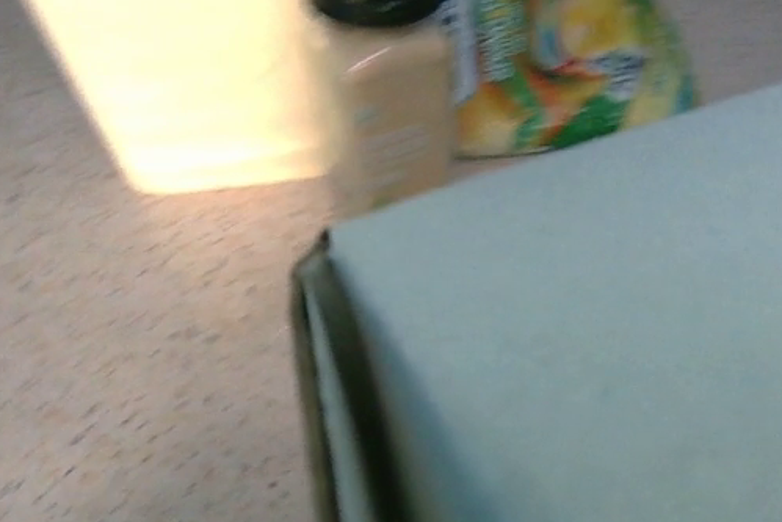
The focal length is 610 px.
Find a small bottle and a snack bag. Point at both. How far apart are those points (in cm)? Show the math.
Small bottle: pixel (386, 52), depth ~ 18.9 cm
Snack bag: pixel (568, 60), depth ~ 28.5 cm
Difference in the image plane ~ 8.7 cm
Depth difference = 28.5 - 18.9 = 9.6 cm
Distance = sqrt(difference in the image plane**2 + depth difference**2) = sqrt(8.7**2 + 9.6**2) = 13.0 cm
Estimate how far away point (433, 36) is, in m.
0.19
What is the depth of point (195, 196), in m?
0.27
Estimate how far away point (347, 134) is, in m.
0.21
